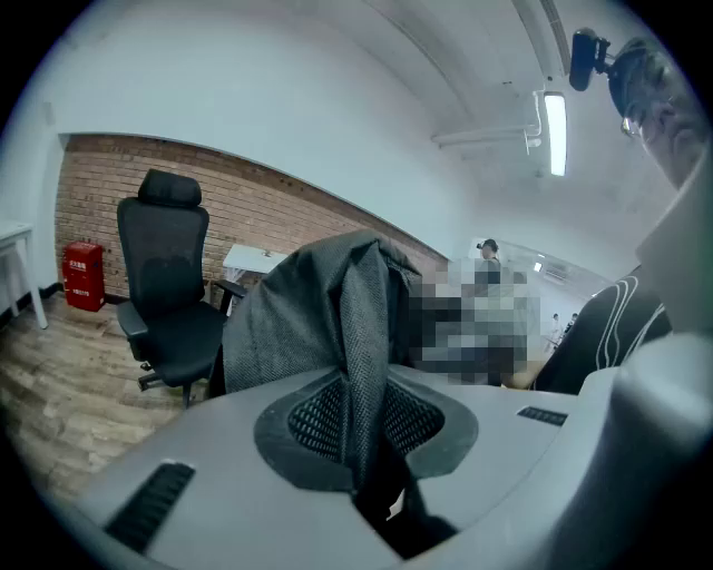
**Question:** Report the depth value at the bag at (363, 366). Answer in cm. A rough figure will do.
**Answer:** 9 cm

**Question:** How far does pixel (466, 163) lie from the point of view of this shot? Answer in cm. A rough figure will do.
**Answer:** 223 cm

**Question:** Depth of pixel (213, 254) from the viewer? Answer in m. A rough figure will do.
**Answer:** 1.14 m

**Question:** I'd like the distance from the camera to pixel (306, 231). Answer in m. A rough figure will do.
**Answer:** 1.54 m

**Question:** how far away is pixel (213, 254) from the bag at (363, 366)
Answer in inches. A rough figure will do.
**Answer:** 64 in

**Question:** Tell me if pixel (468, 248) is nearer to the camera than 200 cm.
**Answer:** no

